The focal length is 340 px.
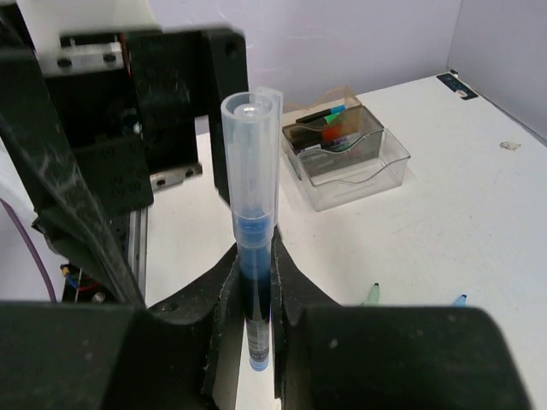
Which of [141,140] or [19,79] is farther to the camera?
[141,140]

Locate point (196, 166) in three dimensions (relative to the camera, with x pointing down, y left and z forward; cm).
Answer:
(-3.0, 5.3, 22.8)

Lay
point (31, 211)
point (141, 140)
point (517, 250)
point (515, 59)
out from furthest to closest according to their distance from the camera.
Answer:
point (515, 59), point (517, 250), point (31, 211), point (141, 140)

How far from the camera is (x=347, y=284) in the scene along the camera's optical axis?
456 mm

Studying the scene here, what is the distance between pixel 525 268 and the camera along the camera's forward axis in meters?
0.43

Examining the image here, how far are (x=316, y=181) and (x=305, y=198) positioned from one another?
0.137 feet

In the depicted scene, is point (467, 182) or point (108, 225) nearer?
point (108, 225)

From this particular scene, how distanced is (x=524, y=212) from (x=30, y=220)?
0.69m

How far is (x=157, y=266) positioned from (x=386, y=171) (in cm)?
38.6

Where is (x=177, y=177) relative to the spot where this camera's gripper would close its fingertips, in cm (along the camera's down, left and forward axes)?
(-3.8, 5.8, 7.3)

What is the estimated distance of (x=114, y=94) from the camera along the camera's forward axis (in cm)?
17.7

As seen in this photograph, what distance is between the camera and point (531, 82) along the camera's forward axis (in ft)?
1.96

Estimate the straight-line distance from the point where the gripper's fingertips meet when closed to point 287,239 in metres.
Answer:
0.37

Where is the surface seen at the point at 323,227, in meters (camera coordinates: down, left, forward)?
(0.028, -0.078, 0.524)

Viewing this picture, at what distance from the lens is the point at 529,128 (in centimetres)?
62.4

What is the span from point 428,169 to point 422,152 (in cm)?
4.5

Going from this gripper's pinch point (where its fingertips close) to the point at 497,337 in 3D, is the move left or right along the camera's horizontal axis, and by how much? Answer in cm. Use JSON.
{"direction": "right", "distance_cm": 2.9}

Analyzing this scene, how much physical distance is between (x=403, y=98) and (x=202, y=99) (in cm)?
63.4

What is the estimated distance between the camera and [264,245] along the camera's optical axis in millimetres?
98

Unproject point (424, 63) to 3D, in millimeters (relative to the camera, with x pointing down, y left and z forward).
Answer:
(-343, -353, 777)

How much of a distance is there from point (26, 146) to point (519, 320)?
0.49 meters

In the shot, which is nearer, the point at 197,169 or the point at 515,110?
the point at 197,169

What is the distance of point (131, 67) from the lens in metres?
0.17

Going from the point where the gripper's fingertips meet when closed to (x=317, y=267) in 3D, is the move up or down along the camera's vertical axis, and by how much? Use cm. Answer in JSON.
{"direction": "down", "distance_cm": 6.6}

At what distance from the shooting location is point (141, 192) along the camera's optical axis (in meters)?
0.20

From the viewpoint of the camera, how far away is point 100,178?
0.18 metres

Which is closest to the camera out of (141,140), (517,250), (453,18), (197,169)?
(141,140)
